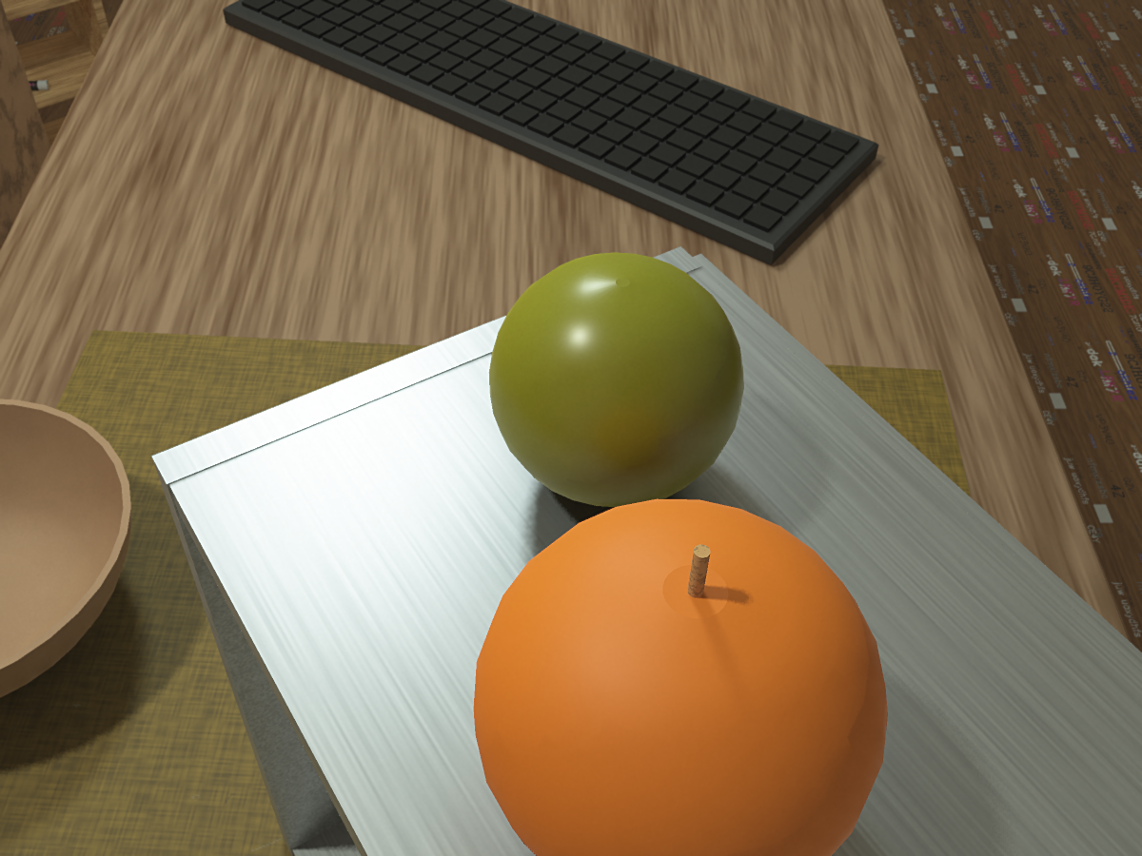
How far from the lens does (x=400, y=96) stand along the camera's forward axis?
30.63 inches

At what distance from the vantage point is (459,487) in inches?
11.28

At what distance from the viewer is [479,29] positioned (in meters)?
0.81

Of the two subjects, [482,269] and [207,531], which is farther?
[482,269]

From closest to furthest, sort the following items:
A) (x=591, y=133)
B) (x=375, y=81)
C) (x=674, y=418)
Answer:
(x=674, y=418) < (x=591, y=133) < (x=375, y=81)

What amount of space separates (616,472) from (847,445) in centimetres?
7.5

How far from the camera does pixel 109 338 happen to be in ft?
2.04

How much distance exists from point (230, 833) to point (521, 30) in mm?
564

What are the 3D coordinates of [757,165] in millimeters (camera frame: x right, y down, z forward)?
(110, -155, 718)

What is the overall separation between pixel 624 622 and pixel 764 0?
0.79 m

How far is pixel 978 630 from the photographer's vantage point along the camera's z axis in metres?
0.26

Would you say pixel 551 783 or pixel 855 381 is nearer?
pixel 551 783

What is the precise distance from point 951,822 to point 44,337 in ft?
1.76

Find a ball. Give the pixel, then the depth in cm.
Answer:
(616, 379), 24.3 cm

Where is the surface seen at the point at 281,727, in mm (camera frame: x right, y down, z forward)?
(-90, 93, 376)

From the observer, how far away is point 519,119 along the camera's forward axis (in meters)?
0.74

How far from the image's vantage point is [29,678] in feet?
1.48

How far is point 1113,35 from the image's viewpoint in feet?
8.40
